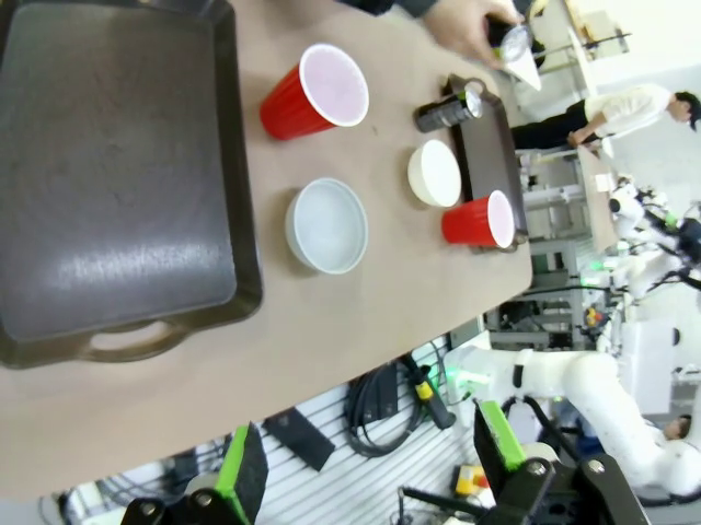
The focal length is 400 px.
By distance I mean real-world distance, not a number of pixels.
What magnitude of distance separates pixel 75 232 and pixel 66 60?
17.9cm

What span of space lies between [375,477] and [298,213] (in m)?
0.684

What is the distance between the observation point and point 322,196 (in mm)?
506

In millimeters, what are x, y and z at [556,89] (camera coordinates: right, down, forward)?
(2027, -1716, 3088)

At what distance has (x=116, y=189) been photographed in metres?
0.344

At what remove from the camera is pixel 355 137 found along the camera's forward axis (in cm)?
59.6

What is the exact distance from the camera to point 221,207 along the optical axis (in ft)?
1.429

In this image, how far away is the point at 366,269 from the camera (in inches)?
23.88

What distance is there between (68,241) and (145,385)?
161mm

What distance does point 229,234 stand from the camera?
1.445 feet

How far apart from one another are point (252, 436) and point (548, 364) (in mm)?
1161

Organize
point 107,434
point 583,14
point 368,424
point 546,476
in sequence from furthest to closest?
1. point 583,14
2. point 368,424
3. point 107,434
4. point 546,476

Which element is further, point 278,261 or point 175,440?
point 278,261

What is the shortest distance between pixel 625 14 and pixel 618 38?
0.318 metres

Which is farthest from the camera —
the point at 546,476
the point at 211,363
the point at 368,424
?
the point at 368,424

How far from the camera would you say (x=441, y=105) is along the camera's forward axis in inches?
25.54

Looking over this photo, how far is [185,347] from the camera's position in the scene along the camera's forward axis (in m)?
0.394

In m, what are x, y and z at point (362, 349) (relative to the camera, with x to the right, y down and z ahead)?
(0.031, 0.119, 0.595)

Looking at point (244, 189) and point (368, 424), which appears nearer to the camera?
point (244, 189)

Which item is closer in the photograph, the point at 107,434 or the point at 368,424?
the point at 107,434

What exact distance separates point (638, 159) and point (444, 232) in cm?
345.1

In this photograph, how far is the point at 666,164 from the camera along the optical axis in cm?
266.9

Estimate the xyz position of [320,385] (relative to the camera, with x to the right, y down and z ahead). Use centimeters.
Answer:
(-3.0, 15.8, 53.1)
